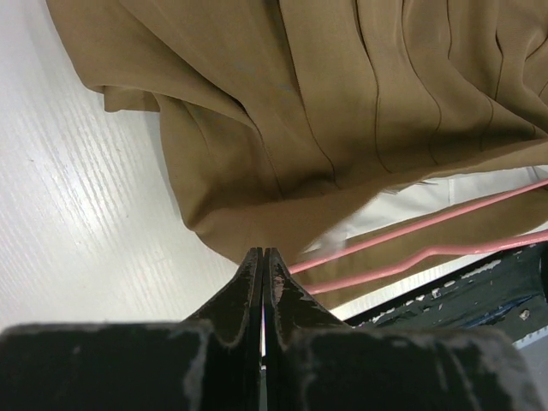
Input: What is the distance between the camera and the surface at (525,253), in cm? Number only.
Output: 38.0
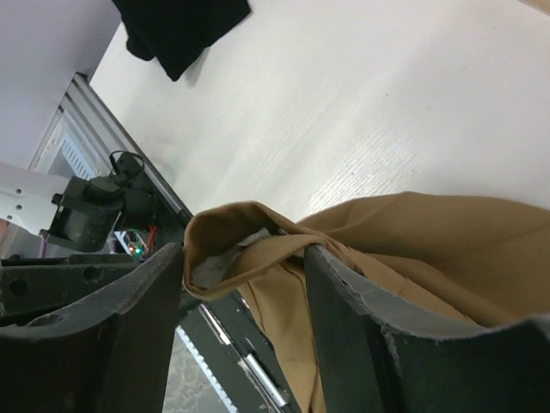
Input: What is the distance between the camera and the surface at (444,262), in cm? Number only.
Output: 33.6
